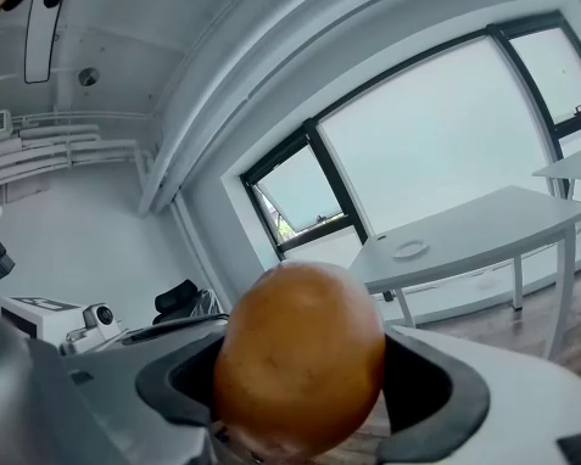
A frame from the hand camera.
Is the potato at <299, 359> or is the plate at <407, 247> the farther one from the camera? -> The plate.
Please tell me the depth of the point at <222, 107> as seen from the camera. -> 41.2 inches.
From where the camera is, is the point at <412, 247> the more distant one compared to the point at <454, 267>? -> Yes.
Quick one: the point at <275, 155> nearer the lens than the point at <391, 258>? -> No.
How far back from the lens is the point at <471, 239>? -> 17.2 inches.
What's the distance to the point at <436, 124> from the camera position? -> 37.1 inches.
